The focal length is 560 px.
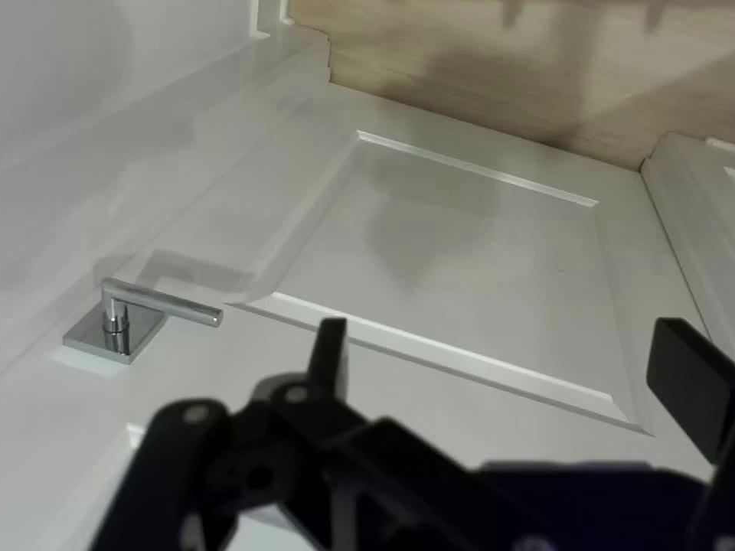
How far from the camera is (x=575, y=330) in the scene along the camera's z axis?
0.720 metres

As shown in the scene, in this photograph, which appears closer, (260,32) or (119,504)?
(119,504)

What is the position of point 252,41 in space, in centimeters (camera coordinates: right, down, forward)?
(-23.0, -46.9, 114.0)

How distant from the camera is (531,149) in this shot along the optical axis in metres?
1.182

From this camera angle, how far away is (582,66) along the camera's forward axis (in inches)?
43.70

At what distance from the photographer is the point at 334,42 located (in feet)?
4.021

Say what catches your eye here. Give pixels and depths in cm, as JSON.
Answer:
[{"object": "door", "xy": [471, 252], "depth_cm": 83.1}]

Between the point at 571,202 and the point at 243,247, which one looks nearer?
the point at 243,247

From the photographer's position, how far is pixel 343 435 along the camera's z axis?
9.6 cm

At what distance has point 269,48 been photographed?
1.134 meters

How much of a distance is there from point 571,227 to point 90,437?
2.565 ft

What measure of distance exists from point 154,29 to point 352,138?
38.6cm

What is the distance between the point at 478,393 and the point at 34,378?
429mm

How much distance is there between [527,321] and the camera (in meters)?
0.718

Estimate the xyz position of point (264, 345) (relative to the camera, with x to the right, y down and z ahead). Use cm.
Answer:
(-11.0, 7.5, 60.8)

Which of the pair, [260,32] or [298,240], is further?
[260,32]

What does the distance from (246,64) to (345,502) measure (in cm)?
106.9

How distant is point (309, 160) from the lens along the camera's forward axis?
96.3cm
